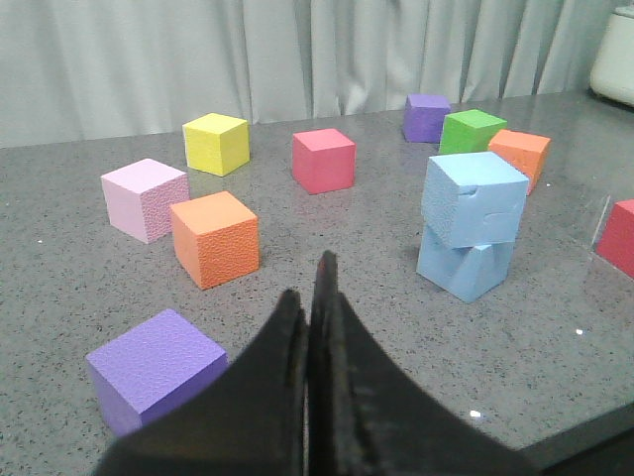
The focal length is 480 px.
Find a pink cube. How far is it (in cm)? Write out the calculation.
Position in the image: (324, 154)
Edge pixels: (292, 161), (355, 161)
Apparent size = 355 - 292 = 63 px
True size ≈ 8.1 cm
Distance from the camera = focal length × true size / apparent size = 480 × 8.1 / 63 = 61.7 cm
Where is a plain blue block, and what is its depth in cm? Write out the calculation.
Position in the image: (474, 193)
Edge pixels: (422, 203), (525, 195)
Apparent size = √((525 - 422)² + (203 - 195)²) = 103 px
True size ≈ 8.5 cm
Distance from the camera = focal length × true size / apparent size = 480 × 8.5 / 103 = 39.6 cm
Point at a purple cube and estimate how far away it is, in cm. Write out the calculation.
Position in the image: (157, 366)
Edge pixels: (99, 400), (207, 337)
Apparent size = √((207 - 99)² + (400 - 337)²) = 125 px
True size ≈ 7.5 cm
Distance from the camera = focal length × true size / apparent size = 480 × 7.5 / 125 = 28.8 cm
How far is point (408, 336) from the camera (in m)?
0.399
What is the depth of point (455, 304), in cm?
43.7
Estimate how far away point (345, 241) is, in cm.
52.0
